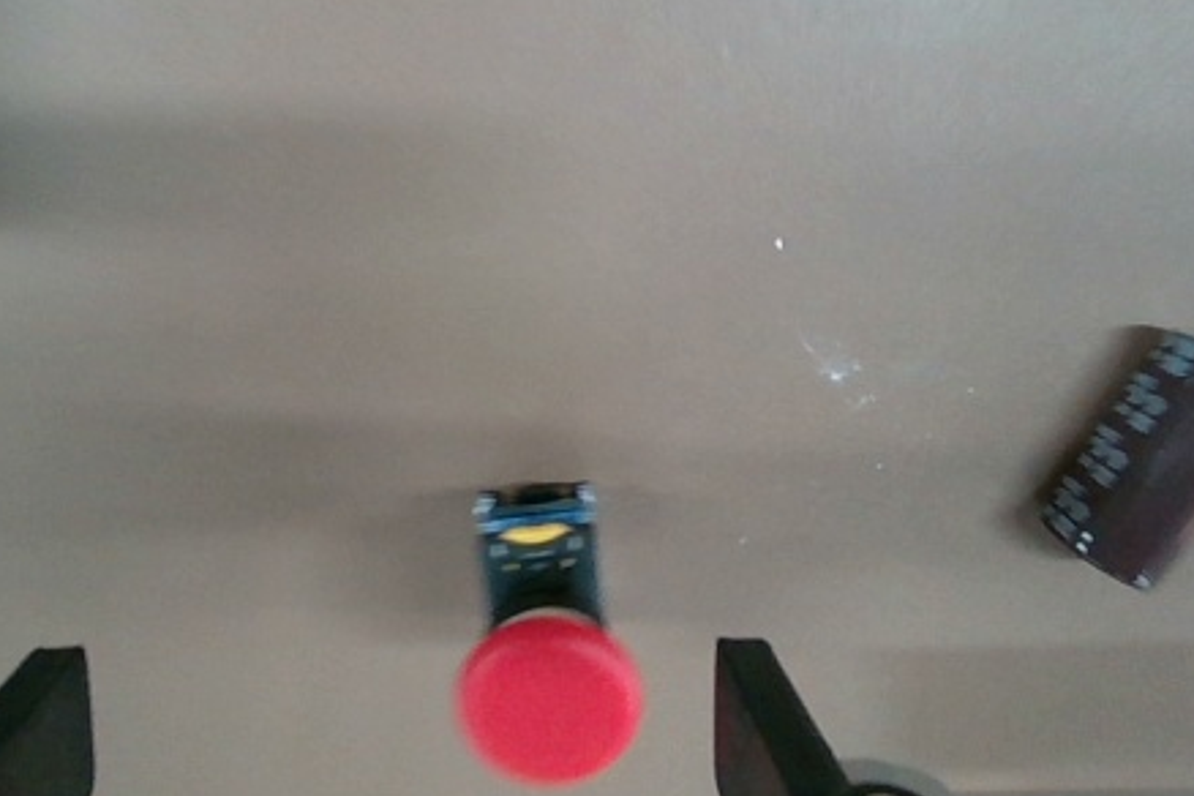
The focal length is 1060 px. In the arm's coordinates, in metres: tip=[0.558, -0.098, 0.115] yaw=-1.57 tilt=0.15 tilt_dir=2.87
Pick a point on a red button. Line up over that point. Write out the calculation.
Red button: at (552, 701)
Going straight down, the gripper lands at: (453, 397)
Offset right in the picture ≈ 0.024 m
Offset up in the picture ≈ -0.040 m
Picture right, in the arm's axes = (cos(yaw), sin(yaw)) = (cos(-1.57), sin(-1.57)) = (0.001, -1.000)
Picture up, in the arm's axes = (-sin(yaw), cos(yaw)) = (1.000, 0.001)
Move = offset right × picture right + offset up × picture up = 0.024 × (0.001, -1.000) + (-0.040) × (1.000, 0.001) = (-0.040, -0.024) m
New position = tip + move = (0.558, -0.098) + (-0.040, -0.024) = (0.518, -0.122) m
Distance to move = √((-0.040)² + (-0.024)²) = 0.047 m
Lined up already (within 0.02 m)? 0.047 ≥ 0.02, so no
